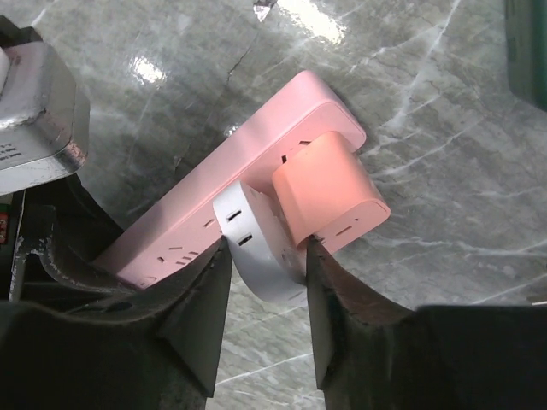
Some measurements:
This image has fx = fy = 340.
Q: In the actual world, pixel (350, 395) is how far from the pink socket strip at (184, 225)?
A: About 137 mm apart.
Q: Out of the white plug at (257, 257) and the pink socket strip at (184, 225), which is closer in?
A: The white plug, it seems.
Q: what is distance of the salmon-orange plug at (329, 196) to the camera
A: About 150 mm.
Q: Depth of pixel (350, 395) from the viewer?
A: Maybe 63 mm.
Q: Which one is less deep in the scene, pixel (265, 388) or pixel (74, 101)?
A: Pixel (74, 101) is closer to the camera.
